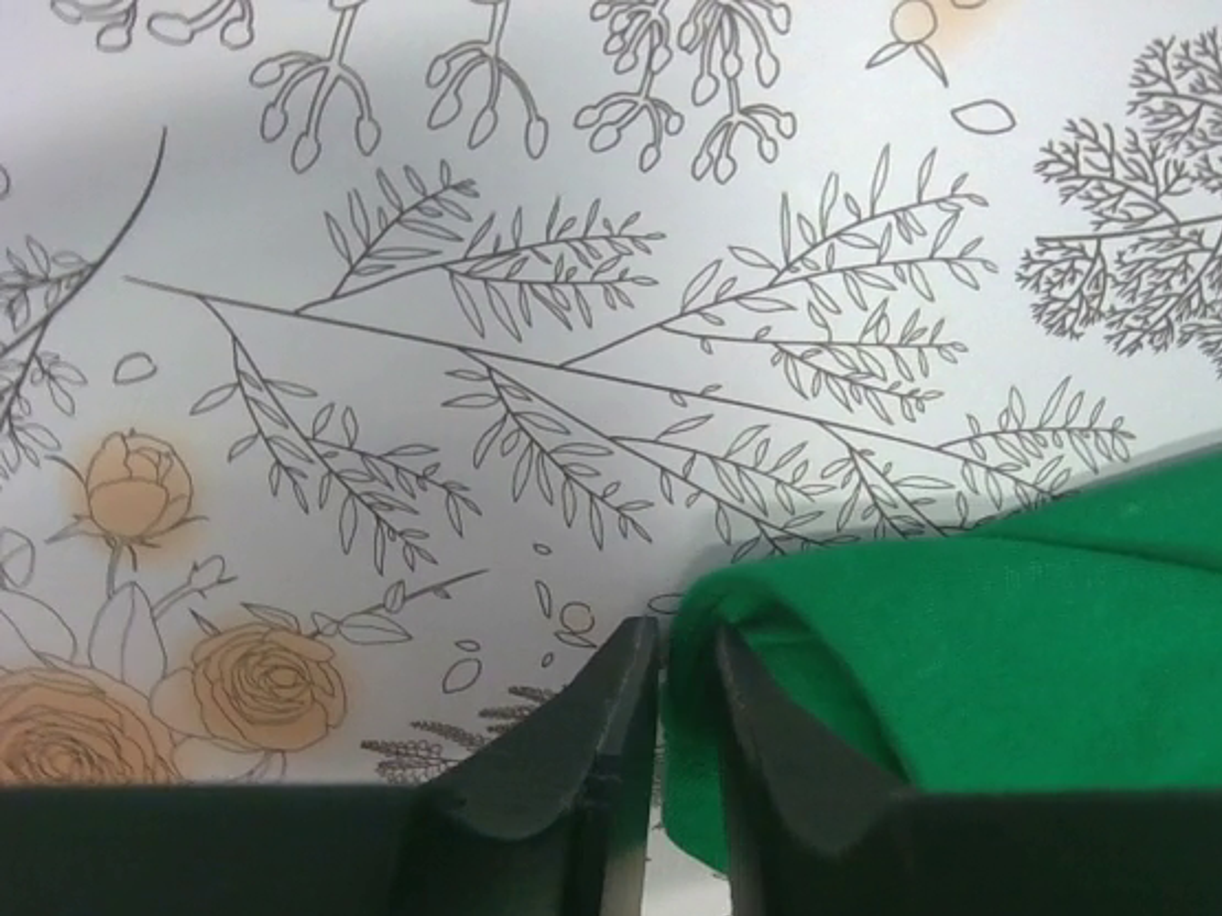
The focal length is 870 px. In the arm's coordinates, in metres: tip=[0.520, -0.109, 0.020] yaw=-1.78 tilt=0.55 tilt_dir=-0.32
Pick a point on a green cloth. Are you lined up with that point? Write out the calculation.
Green cloth: pixel (1192, 622)
Spot straight below the gripper: (679, 640)
Error right in the picture ≈ 0.086 m
Error up in the picture ≈ 0.006 m
Picture right, in the arm's axes = (cos(yaw), sin(yaw)) = (cos(-1.78), sin(-1.78)) = (-0.208, -0.978)
Picture up, in the arm's axes = (-sin(yaw), cos(yaw)) = (0.978, -0.208)
Move = error right × picture right + error up × picture up = 0.086 × (-0.208, -0.978) + 0.006 × (0.978, -0.208) = (-0.012, -0.085) m
Target = tip + move = (0.520, -0.109) + (-0.012, -0.085) = (0.508, -0.194) m
Distance to move = √((-0.012)² + (-0.085)²) = 0.086 m
Lined up (within 0.02 m)? 0.086 ≥ 0.02, so no
